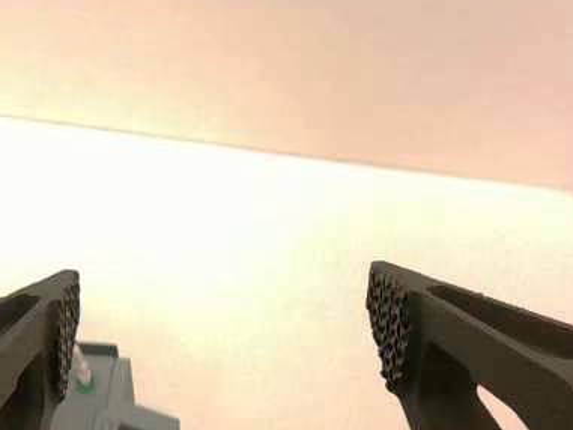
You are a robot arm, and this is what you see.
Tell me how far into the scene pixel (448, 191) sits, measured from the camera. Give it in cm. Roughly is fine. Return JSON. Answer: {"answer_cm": 71}
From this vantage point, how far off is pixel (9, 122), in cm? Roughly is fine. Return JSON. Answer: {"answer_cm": 74}
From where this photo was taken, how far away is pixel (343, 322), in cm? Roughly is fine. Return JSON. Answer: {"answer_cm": 57}
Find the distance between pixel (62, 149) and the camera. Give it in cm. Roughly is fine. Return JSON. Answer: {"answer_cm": 71}
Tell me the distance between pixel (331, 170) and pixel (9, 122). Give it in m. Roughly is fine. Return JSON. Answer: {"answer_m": 0.39}
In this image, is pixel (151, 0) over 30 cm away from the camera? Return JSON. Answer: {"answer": true}
